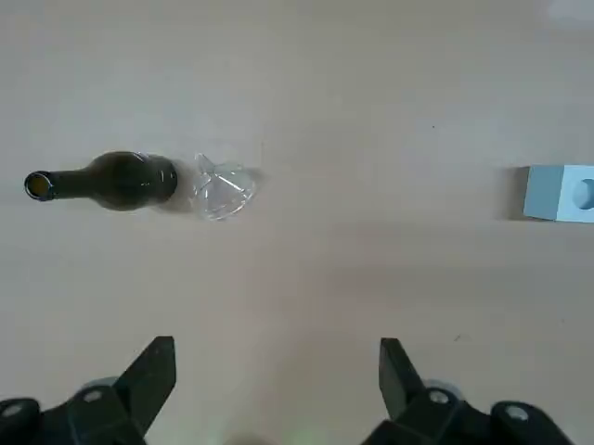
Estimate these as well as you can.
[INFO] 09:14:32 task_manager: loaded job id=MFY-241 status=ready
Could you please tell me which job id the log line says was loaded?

Job id MFY-241

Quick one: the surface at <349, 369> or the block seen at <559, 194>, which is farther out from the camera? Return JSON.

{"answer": "surface at <349, 369>"}

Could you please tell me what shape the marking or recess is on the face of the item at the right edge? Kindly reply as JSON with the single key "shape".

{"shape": "circle"}

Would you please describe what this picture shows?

A dark bottle lies on a pale surface beside a clear, crinkled-looking transparent object, with a light blue block at the right edge and two black gripper fingers at the bottom.

